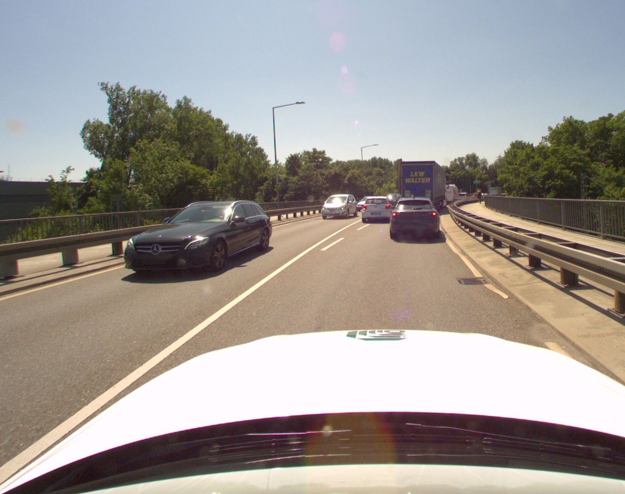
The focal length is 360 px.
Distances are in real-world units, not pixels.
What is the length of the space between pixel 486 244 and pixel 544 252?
4359mm

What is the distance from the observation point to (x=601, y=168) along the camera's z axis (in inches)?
2150

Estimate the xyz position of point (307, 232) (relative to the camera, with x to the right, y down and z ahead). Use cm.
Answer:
(-13, -63, 1563)

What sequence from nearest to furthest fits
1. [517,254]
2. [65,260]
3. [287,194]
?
[517,254], [65,260], [287,194]

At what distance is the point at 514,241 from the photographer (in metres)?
6.31

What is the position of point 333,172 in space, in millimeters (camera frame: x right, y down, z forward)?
(3093, -10545, 50987)

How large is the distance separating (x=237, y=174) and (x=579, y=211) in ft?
189

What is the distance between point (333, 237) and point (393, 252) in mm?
4390

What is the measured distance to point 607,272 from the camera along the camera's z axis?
3.53 metres

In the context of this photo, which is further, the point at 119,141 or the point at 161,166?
the point at 119,141

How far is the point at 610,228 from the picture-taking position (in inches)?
310

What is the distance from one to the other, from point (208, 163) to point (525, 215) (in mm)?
66566

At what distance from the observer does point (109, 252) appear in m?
11.2

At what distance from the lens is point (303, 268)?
804 cm

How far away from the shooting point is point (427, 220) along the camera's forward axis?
1121cm

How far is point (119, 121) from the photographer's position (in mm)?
75623

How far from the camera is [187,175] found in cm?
6280

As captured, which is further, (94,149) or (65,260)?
(94,149)

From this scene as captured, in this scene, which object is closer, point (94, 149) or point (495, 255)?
point (495, 255)

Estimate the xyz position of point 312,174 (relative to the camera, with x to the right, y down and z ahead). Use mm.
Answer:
(110, -10056, 50545)

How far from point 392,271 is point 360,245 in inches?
165

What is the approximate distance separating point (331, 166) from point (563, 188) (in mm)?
36615

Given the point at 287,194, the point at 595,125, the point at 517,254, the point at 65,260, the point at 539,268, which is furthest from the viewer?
the point at 595,125
